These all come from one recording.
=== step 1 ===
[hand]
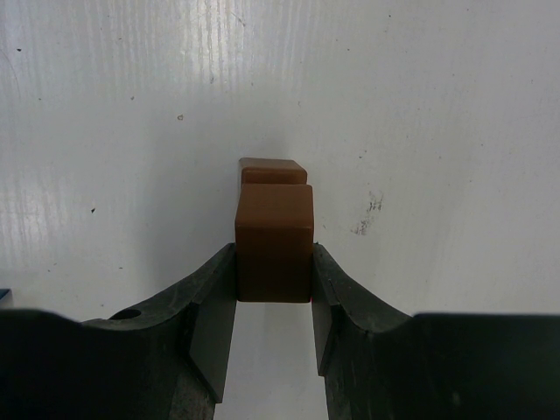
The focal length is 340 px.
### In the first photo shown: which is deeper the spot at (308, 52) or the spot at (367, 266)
The spot at (367, 266)

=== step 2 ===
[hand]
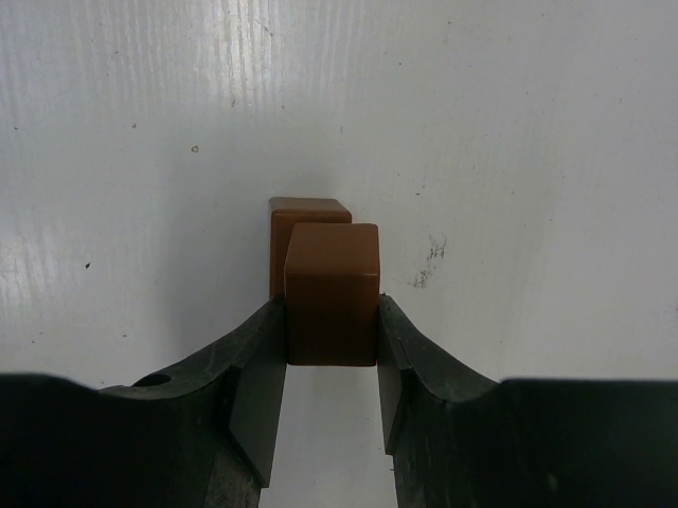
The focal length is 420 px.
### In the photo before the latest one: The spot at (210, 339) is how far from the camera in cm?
About 9.3 cm

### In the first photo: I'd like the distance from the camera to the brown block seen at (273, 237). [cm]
About 12.6 cm

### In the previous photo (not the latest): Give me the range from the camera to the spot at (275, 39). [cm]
About 16.2 cm

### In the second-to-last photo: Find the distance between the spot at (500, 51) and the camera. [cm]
About 18.4 cm

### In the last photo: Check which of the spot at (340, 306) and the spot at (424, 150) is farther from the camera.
The spot at (424, 150)

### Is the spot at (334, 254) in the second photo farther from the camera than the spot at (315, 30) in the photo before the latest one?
No

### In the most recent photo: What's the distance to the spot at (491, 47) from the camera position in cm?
About 17.4 cm

